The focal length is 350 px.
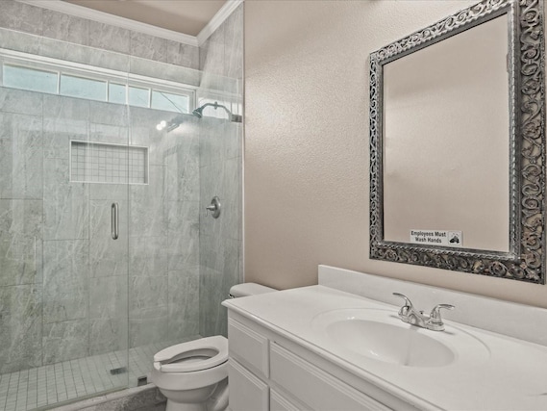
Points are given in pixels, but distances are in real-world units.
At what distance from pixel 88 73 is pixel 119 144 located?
18.3 inches

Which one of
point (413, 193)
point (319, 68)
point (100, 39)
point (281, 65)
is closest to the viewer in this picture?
point (413, 193)

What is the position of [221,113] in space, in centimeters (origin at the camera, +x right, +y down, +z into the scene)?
(-37, -65, 249)

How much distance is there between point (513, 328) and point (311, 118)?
46.8 inches

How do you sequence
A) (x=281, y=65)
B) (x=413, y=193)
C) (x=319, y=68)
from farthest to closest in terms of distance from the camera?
(x=281, y=65) > (x=319, y=68) > (x=413, y=193)

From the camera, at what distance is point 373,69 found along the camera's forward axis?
1383 mm

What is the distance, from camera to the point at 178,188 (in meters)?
2.44

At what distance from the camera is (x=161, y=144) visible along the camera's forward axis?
236 centimetres

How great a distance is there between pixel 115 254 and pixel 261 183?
105 cm

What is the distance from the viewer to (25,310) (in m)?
2.13

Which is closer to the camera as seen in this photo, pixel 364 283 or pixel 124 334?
pixel 364 283

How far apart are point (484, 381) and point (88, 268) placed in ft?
7.22

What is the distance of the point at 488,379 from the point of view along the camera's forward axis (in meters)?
0.71

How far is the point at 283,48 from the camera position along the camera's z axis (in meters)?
1.97

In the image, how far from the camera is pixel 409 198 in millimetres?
1255

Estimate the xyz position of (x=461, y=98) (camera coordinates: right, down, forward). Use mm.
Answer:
(586, -332, 1089)

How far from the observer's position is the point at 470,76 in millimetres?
1067

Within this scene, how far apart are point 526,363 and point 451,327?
0.25m

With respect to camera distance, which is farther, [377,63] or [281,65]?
[281,65]

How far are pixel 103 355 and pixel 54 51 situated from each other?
6.20 feet

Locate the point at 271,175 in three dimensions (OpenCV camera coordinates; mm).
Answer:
(-11, -177, 2088)

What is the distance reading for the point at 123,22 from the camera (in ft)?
9.31
